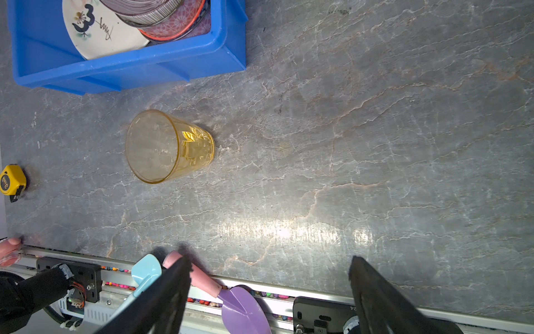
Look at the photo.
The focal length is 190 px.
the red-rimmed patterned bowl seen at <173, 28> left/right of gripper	left
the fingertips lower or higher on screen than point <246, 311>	higher
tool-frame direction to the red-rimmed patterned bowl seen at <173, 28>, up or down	up
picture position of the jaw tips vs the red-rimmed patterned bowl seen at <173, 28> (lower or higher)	lower
